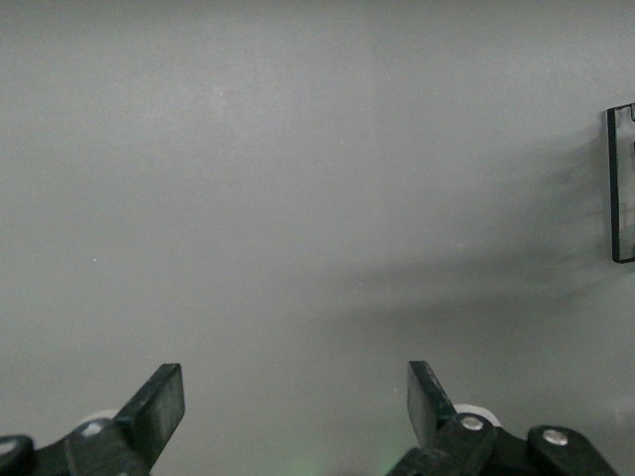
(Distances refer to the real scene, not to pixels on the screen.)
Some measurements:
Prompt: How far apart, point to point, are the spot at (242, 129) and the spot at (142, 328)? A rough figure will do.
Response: 34 centimeters

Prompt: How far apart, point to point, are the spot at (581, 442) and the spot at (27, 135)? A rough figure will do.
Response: 67 centimeters

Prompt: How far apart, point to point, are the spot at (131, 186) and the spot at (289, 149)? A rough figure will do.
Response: 23 centimeters

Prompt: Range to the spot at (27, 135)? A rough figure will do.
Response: 53 centimeters

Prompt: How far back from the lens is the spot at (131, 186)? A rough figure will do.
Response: 54 centimeters

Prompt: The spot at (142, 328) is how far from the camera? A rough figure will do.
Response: 58 centimeters

